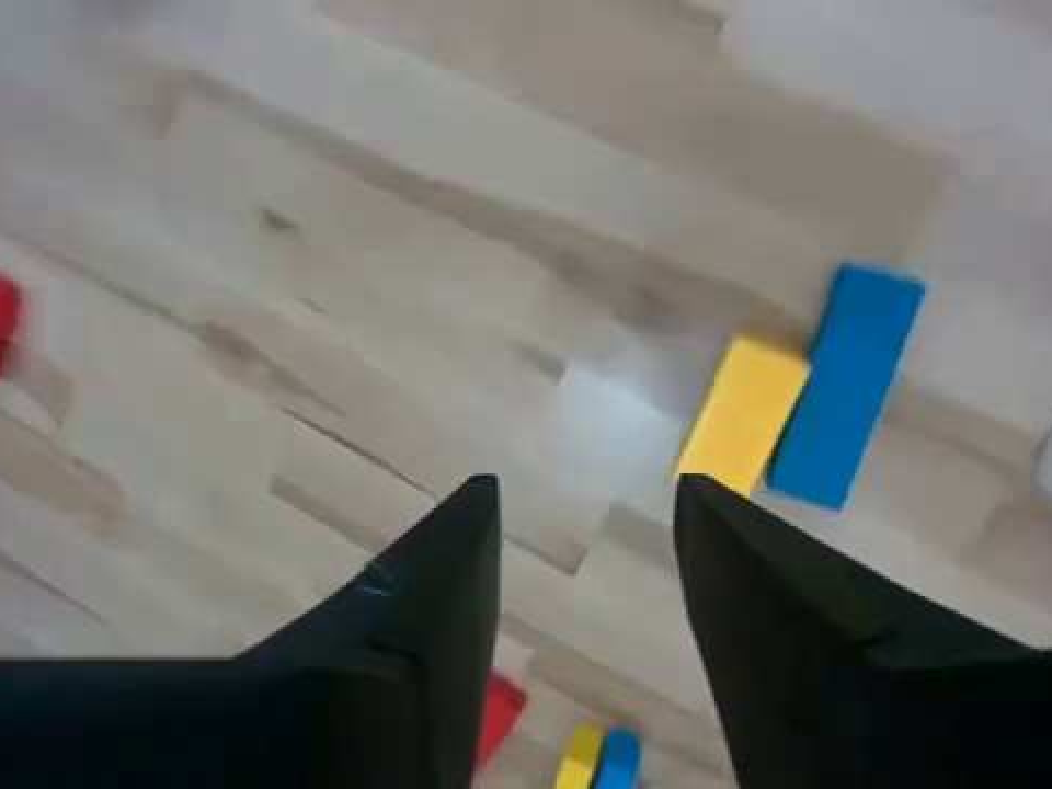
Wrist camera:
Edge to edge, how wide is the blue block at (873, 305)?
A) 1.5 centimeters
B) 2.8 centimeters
B)
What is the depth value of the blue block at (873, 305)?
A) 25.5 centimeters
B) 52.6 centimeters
A)
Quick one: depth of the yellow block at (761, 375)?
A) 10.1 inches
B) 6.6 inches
A)
